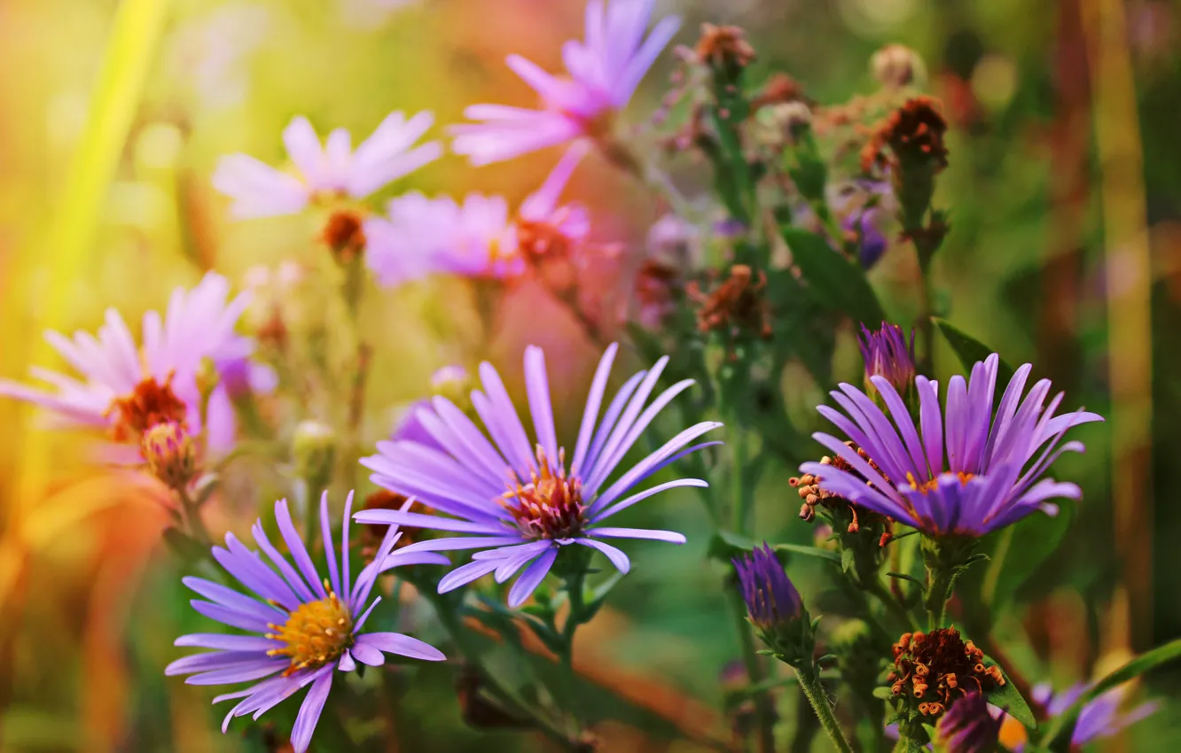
- Does the flower disc florets at 938,671 fit in 2.1 cm of space side to side?
- Yes
- What's the camera's distance to the flower disc florets at 938,671?
- 12.1 cm
- Can you tell me which is farther away, the purple aster flower at 529,476 or the aster bud at 775,607?
- The purple aster flower
- What's the green leaf at 834,277's width?
- 0.6 cm
